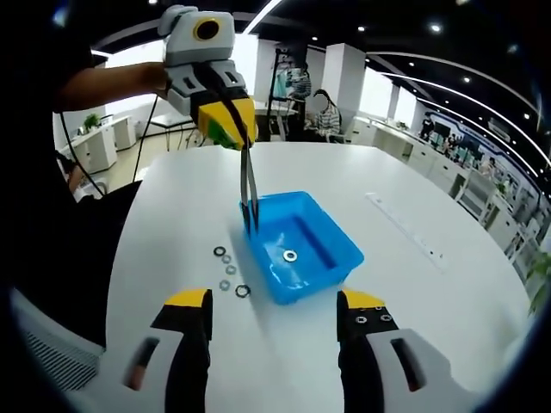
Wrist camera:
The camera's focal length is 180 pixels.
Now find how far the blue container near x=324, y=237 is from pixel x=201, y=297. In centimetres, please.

22.3 cm.

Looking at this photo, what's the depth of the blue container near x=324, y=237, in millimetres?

280 mm.

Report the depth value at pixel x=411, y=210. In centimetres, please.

41.8 cm.

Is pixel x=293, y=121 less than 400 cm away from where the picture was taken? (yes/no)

Yes.

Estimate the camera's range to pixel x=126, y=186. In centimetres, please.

70.5 cm.

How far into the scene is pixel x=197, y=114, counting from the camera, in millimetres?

124 mm.

